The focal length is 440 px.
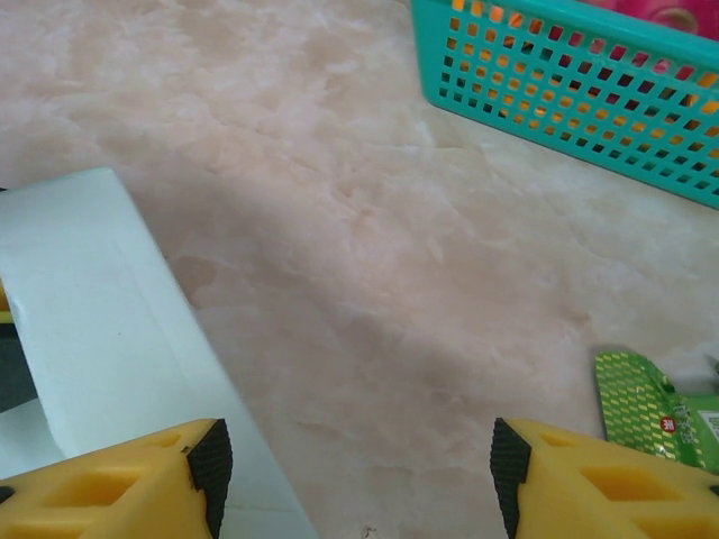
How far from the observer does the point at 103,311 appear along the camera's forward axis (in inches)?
4.74

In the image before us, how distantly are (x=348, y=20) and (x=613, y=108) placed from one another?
0.753ft

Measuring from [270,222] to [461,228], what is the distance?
0.374ft

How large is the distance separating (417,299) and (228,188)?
135mm

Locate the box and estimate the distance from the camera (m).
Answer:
(102, 304), 0.121 m

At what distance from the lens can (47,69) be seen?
323mm

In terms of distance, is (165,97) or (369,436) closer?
(369,436)

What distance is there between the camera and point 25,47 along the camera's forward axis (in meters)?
0.333

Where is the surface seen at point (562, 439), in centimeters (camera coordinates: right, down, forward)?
(3.6, 3.0, 7.9)

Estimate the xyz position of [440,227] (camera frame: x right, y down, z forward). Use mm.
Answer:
(49, -28, 266)

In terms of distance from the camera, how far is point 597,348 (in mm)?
231

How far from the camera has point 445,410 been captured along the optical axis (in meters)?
0.212

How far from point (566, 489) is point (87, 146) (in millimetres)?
326

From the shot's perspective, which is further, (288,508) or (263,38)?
(263,38)

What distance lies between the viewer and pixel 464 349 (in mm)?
227

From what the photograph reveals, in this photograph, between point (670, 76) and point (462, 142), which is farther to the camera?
point (462, 142)

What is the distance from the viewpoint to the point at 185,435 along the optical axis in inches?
3.20

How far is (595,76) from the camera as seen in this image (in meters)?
0.231
